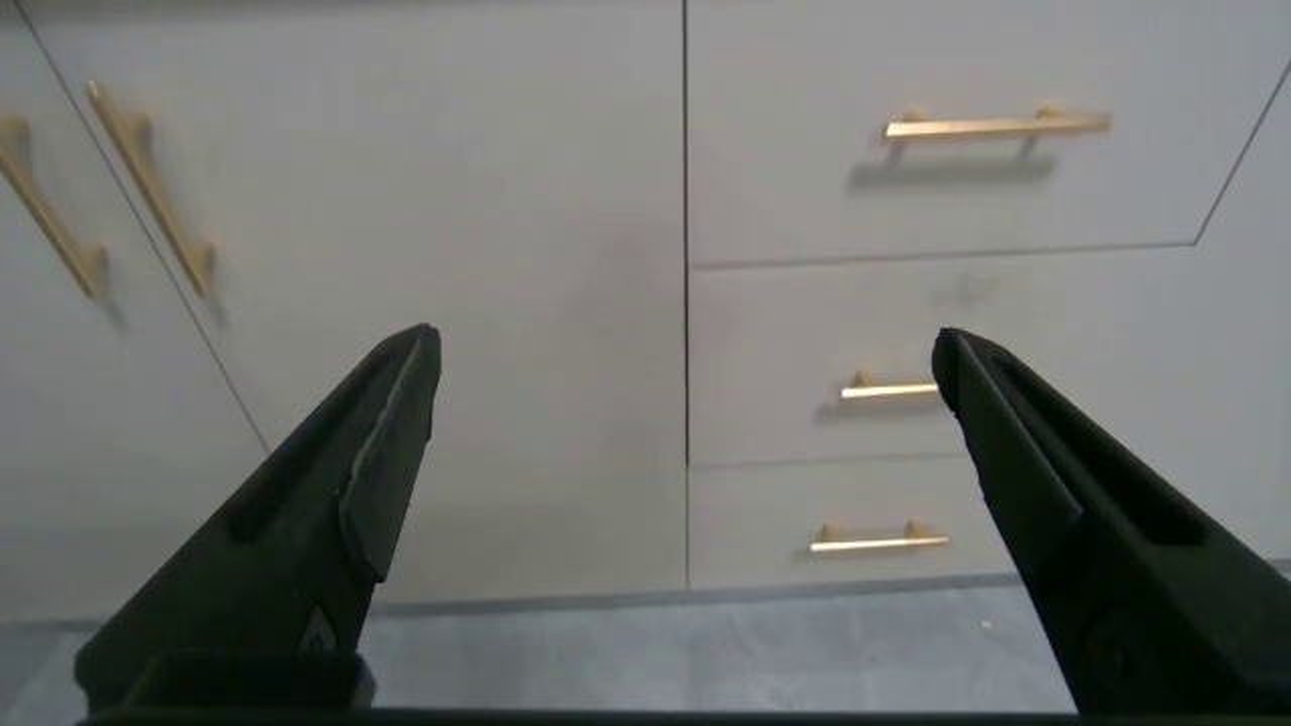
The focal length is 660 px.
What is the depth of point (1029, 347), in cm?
55.3
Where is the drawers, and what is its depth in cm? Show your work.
Pixel: (969, 240)
Endpoints: (690, 133), (1249, 133)
Size in pixels = 1249 − 690 = 559 px
True size ≈ 38.0 cm
Depth = focal length × true size ÷ size in pixels = 660 × 38.0 ÷ 559 = 44.9 cm
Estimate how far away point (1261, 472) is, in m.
0.664
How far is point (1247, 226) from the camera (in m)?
0.493
